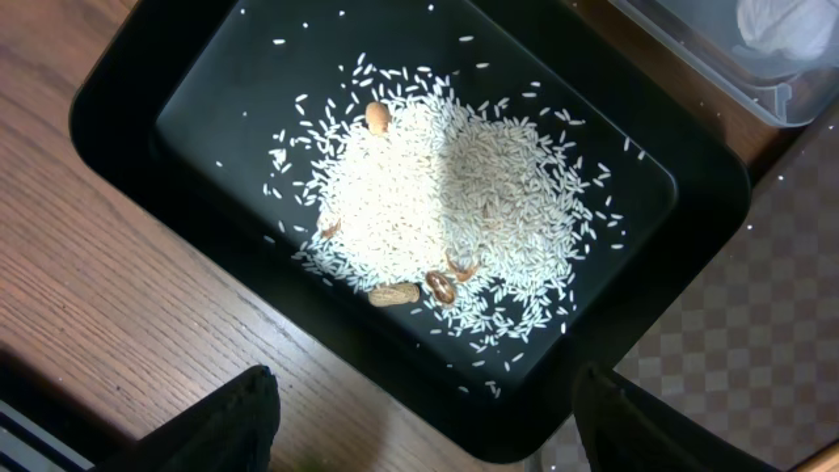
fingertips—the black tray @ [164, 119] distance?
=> It measures 21.3 cm.
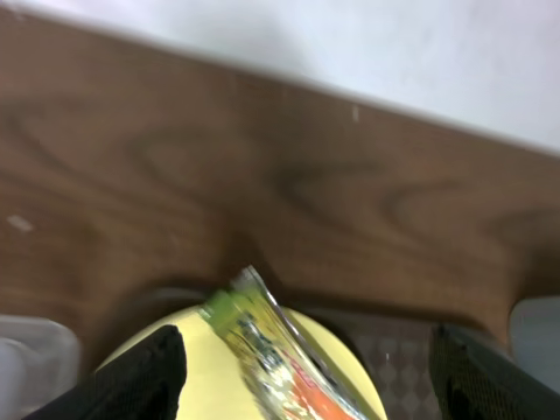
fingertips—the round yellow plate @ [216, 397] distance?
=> It measures 14.8 cm.
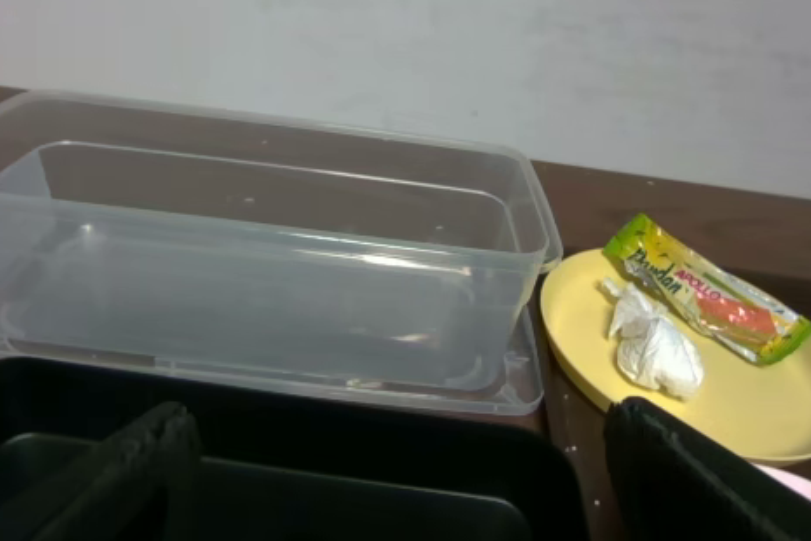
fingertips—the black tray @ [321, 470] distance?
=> It measures 18.9 cm.
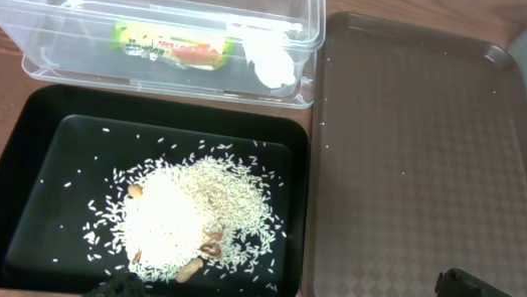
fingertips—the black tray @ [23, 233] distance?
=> It measures 31.3 cm.
